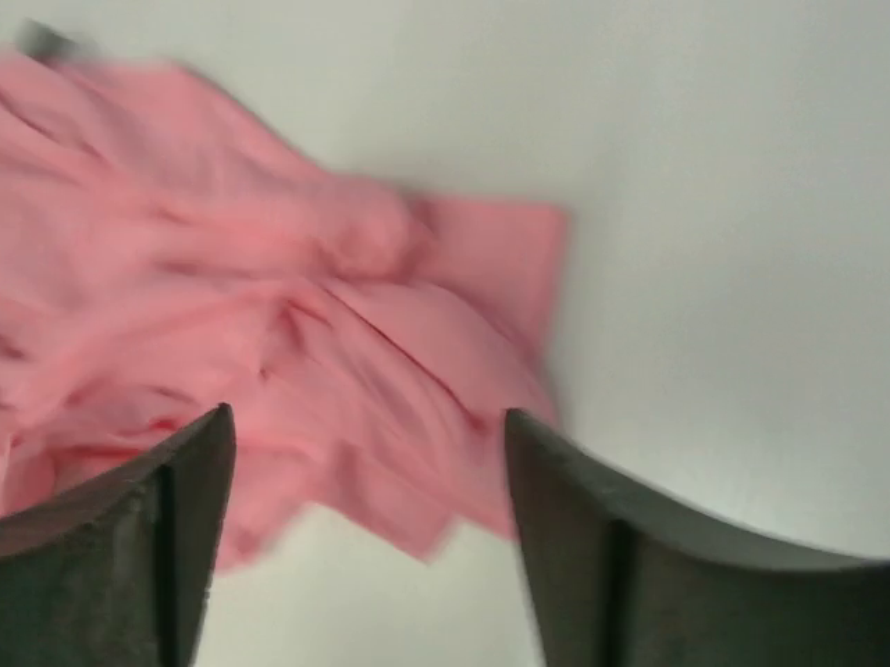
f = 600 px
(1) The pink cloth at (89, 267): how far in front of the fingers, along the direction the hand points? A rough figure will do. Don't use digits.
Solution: sixteen centimetres
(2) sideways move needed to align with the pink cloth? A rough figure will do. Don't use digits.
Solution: sixteen centimetres to the left
